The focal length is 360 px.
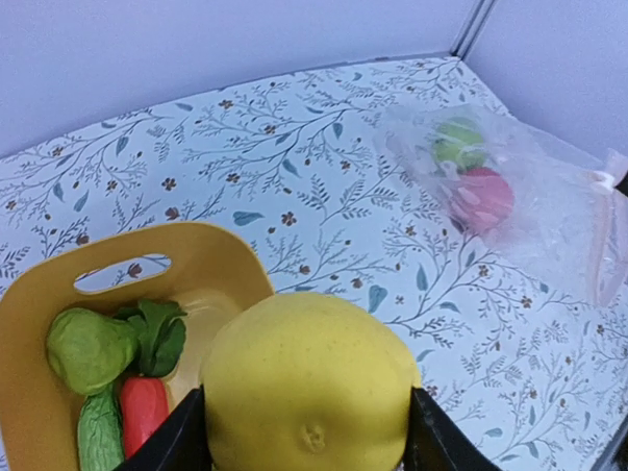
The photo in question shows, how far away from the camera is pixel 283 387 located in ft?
0.254

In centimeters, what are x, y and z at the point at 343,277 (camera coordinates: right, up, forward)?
(3.0, -4.3, 36.4)

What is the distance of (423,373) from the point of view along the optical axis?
331 millimetres

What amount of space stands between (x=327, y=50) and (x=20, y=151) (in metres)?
0.488

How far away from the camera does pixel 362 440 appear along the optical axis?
75 millimetres

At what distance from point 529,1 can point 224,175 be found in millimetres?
632

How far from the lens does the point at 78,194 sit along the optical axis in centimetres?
34.9

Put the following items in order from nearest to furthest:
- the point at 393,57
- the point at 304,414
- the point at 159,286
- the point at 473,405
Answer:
the point at 304,414, the point at 159,286, the point at 473,405, the point at 393,57

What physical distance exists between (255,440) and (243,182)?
0.344m

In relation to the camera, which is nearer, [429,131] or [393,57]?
[429,131]

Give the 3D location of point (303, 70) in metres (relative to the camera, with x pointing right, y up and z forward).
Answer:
(-0.016, 0.265, 0.529)

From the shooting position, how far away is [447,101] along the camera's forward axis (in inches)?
21.34

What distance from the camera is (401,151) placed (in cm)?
46.2

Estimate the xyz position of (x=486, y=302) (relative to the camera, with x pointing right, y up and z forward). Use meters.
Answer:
(0.204, -0.080, 0.381)

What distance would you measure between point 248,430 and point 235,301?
0.247 m

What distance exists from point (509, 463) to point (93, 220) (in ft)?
1.744

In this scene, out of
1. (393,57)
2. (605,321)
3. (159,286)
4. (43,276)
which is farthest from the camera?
(393,57)

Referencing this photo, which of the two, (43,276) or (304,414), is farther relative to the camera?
(43,276)

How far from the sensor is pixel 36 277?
0.200 m

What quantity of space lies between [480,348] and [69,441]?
411 millimetres

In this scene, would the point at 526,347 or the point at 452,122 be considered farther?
the point at 452,122

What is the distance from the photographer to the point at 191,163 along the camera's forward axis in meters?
0.395

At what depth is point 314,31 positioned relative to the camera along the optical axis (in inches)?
18.55
